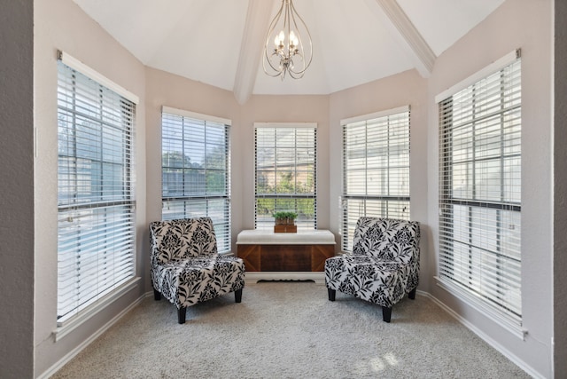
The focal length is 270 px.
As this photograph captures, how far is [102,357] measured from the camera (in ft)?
6.67

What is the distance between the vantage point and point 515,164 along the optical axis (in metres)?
2.02

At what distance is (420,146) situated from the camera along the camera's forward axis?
3.12 metres

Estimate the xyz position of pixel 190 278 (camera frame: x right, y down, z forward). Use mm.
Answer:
(-858, 814, 2518)

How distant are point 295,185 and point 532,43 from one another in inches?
109

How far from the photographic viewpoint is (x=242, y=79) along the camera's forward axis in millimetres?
3594

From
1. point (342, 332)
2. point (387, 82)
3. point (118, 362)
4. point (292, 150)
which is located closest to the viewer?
point (118, 362)

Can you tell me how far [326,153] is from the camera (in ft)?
12.9

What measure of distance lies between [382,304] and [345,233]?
4.50 ft

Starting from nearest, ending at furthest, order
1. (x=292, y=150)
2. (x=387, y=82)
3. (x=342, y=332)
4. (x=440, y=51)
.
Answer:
(x=342, y=332)
(x=440, y=51)
(x=387, y=82)
(x=292, y=150)

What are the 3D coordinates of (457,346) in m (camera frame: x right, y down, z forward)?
(1.35, 1.22, 2.13)

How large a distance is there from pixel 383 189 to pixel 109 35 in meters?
3.29

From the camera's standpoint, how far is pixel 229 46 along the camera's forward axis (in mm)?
3318

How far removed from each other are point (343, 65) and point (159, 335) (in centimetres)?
359

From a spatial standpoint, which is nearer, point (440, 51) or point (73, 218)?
point (73, 218)

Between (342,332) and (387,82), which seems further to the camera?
(387,82)

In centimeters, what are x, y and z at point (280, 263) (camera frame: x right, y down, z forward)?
(-4, 94, 352)

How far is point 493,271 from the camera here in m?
2.23

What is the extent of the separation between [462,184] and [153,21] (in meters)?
3.34

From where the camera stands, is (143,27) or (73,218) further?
(143,27)

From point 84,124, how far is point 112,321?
1.76m

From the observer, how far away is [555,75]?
0.65m

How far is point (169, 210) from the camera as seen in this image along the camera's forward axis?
328 centimetres
